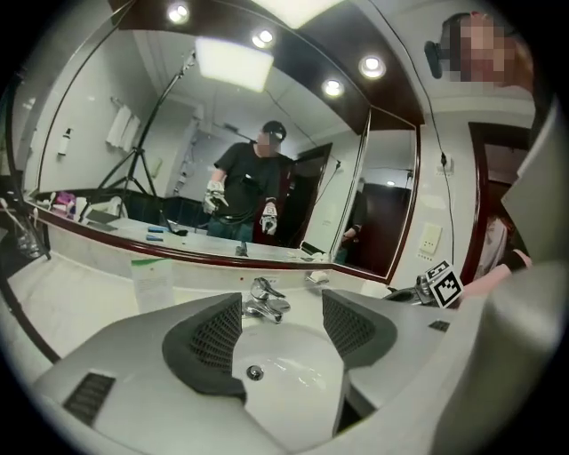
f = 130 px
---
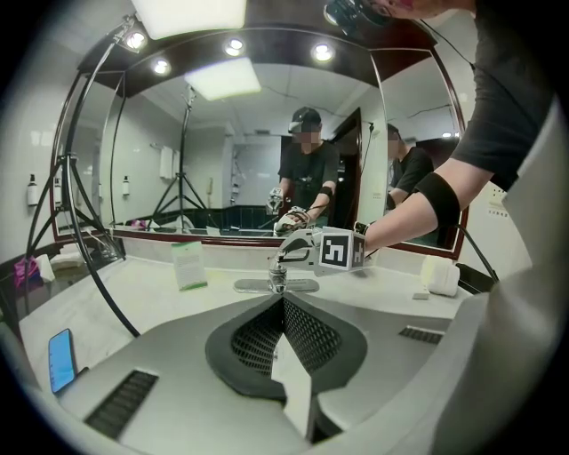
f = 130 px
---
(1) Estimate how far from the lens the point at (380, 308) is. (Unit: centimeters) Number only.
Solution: 29.2
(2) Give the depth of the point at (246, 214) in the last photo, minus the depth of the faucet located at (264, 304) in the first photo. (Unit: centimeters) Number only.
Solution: 217.9
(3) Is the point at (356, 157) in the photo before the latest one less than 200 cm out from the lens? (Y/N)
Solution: Y
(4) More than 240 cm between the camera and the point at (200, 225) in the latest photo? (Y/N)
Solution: N
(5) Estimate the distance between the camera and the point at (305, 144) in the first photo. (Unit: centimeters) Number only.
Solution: 163.6
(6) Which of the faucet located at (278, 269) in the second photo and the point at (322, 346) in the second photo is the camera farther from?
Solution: faucet located at (278, 269) in the second photo
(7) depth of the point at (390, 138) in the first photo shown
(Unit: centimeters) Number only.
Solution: 75.2
